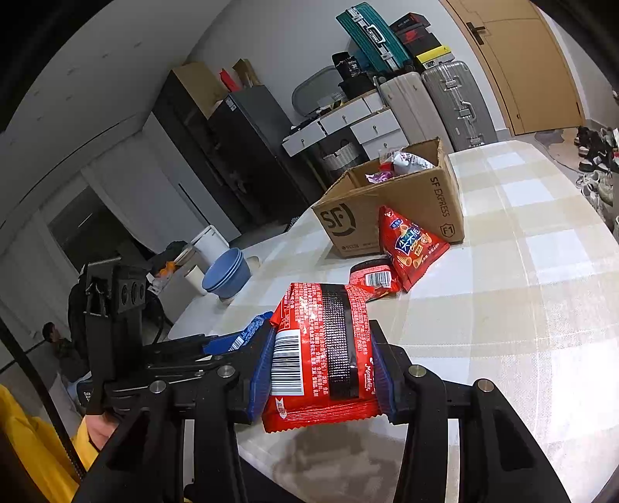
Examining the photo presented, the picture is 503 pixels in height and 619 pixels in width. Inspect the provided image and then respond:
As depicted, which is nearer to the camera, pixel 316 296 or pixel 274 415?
pixel 274 415

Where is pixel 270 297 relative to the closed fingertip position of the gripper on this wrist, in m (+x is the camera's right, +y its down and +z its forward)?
(-0.096, 0.020, 0.320)

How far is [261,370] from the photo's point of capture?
80mm

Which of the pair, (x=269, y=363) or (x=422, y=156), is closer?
(x=269, y=363)

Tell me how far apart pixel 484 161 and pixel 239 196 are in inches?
105.76

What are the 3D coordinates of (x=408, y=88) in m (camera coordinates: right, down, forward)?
(0.596, -1.205, 1.169)

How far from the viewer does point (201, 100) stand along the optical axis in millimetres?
1857

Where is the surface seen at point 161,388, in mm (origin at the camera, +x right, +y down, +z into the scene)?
(-55, 42, 61)

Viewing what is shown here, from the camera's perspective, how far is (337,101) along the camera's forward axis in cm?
152.8

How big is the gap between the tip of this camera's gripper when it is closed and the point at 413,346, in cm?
12.2

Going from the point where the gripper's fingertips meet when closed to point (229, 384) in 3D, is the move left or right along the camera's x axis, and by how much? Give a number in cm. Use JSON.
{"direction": "left", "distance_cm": 3.2}

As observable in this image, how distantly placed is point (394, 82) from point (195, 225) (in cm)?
324.3

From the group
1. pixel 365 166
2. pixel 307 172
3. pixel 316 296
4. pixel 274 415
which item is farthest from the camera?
pixel 307 172

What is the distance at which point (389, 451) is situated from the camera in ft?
0.453

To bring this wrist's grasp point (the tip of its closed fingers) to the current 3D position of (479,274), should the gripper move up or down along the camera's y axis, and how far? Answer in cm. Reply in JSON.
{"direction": "up", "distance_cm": 2.9}

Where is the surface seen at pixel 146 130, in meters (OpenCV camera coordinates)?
(-2.572, -2.034, 2.350)

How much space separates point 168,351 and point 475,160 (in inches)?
24.99

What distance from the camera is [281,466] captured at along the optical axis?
166mm

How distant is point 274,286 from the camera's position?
0.473 meters

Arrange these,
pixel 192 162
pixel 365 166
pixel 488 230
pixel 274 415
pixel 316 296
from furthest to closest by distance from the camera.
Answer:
1. pixel 192 162
2. pixel 365 166
3. pixel 488 230
4. pixel 316 296
5. pixel 274 415

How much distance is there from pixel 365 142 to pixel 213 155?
175.3 cm

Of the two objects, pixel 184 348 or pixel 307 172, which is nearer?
pixel 184 348

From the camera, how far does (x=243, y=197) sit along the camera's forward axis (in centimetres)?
261.4

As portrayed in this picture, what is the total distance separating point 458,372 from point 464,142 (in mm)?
1705

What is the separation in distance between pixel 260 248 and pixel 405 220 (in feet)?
2.806

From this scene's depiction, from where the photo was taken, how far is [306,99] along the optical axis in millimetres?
1839

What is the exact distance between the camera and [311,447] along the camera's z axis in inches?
6.81
